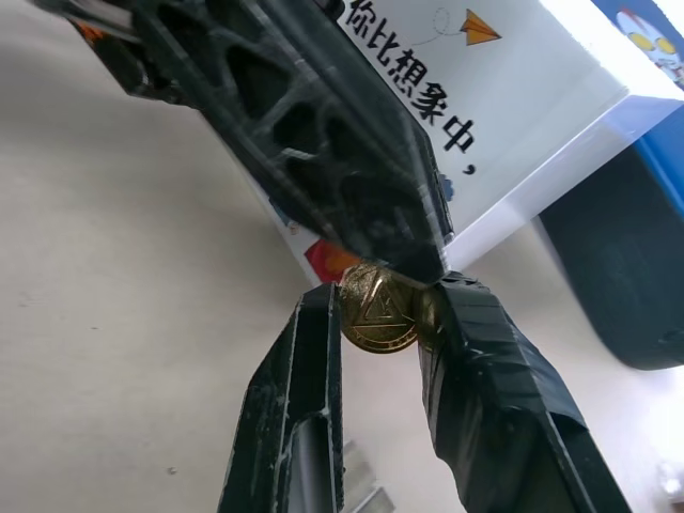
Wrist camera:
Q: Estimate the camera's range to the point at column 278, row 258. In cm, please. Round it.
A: 20
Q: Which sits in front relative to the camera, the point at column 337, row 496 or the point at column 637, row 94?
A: point at column 337, row 496
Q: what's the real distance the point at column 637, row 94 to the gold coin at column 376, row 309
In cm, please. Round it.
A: 9
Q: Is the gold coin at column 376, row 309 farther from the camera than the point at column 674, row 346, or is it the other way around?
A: point at column 674, row 346
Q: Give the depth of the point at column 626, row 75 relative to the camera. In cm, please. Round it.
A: 11
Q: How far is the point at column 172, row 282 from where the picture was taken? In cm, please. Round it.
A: 17
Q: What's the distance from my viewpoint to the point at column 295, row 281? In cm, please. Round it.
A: 20
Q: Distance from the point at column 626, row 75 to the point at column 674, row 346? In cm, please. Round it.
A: 24
